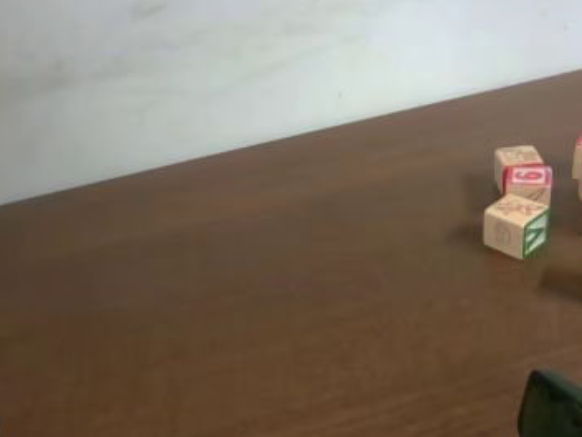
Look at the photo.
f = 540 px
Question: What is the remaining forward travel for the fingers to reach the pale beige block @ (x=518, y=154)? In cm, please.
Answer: 34.2 cm

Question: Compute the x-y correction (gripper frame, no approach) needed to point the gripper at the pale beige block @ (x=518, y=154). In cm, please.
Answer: right: 20.9 cm and down: 7.6 cm

